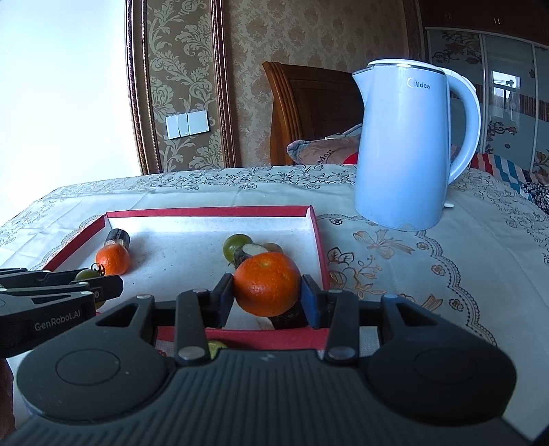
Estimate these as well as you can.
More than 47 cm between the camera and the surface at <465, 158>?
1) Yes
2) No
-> 2
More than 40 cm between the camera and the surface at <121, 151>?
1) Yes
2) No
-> 1
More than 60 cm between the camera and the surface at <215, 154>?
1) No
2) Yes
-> 2
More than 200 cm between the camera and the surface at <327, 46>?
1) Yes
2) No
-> 2
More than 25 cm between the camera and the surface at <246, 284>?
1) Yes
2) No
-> 2
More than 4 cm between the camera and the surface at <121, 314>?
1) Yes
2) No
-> 1
